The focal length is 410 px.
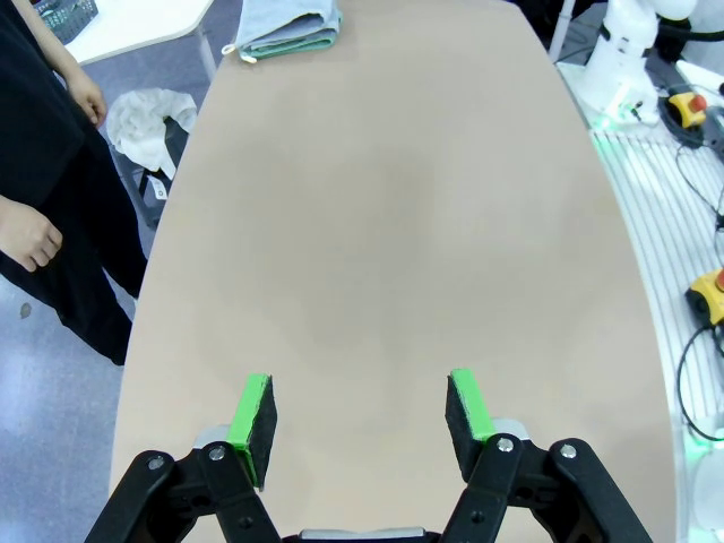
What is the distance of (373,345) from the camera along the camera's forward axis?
398mm

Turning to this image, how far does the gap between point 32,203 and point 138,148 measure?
0.749m

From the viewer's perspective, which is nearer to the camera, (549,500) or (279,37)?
(549,500)

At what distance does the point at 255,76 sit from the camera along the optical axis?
2.017 ft

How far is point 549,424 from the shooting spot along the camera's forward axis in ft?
1.155

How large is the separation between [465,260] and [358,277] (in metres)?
0.118

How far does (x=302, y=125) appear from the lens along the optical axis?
0.547m

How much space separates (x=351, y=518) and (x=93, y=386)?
138.6 centimetres

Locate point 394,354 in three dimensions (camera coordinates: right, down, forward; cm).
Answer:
(3.4, 7.3, 39.3)

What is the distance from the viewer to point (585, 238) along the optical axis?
44.4 centimetres

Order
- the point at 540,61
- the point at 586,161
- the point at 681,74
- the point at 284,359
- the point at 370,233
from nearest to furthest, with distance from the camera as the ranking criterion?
the point at 284,359, the point at 370,233, the point at 586,161, the point at 540,61, the point at 681,74

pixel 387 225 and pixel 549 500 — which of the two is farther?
pixel 387 225

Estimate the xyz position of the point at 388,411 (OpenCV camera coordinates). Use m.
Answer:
(0.027, 0.122, 0.369)

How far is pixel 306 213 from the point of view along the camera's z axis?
1.558 feet

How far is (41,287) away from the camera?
0.645 metres

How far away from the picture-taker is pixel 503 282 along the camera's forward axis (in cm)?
42.3

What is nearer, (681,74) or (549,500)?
(549,500)

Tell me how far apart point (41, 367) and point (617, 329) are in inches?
73.91

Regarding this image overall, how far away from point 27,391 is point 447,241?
176.7cm

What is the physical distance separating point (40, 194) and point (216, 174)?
0.363 metres

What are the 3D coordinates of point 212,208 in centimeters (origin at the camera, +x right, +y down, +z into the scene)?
(-18.4, -8.9, 48.7)

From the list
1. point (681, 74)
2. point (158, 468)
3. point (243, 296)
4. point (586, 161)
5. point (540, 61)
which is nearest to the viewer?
point (158, 468)

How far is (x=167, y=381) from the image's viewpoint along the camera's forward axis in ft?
1.274
